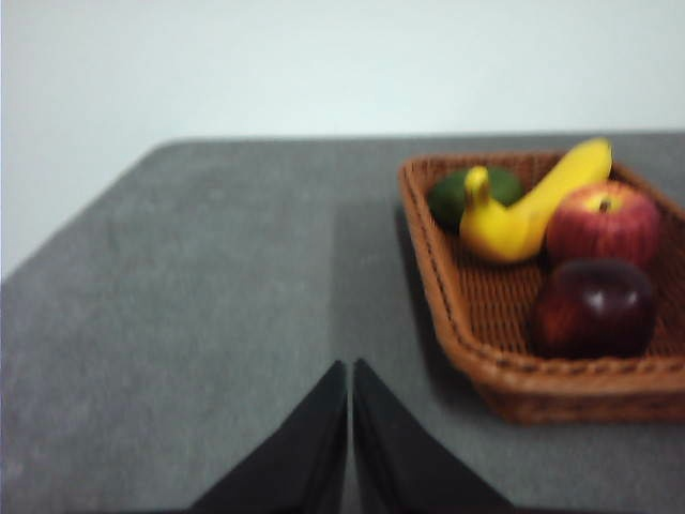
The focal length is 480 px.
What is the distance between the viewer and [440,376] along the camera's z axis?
0.959 feet

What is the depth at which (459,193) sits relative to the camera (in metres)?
0.399

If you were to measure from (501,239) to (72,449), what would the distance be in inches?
11.22

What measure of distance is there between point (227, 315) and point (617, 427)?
0.821 feet

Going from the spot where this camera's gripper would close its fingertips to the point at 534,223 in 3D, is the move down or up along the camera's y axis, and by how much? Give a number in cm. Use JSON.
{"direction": "up", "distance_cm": 5.5}

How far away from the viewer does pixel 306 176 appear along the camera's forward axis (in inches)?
22.79

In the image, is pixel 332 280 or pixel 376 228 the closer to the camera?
pixel 332 280

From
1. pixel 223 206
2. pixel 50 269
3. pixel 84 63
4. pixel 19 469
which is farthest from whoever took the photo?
pixel 84 63

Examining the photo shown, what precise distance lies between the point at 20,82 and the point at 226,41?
0.946 feet

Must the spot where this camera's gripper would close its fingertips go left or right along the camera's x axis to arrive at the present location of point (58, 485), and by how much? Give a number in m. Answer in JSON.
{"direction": "left", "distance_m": 0.142}

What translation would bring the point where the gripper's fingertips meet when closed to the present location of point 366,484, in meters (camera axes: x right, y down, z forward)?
(0.002, 0.018, -0.021)

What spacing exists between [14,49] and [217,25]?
0.272 metres

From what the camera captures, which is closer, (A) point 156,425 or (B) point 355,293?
(A) point 156,425

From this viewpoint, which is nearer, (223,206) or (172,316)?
(172,316)

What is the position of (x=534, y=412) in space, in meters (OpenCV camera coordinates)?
(0.090, 0.076, 0.240)

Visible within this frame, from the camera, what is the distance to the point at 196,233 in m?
0.454

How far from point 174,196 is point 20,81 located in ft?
1.095

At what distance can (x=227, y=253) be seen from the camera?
1.383ft

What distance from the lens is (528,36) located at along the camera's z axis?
65.4 centimetres

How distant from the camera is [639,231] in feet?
1.009

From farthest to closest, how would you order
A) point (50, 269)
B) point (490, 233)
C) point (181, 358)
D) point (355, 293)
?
point (50, 269)
point (355, 293)
point (490, 233)
point (181, 358)

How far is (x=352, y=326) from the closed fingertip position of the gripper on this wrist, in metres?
0.212

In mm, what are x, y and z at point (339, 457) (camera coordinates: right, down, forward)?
(-2, 43, 105)

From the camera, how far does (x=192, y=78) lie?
66.5 centimetres

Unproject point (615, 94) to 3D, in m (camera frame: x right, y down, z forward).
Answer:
(0.379, -0.233, 0.698)

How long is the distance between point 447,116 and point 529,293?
42.4cm

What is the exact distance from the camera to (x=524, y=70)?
2.220ft
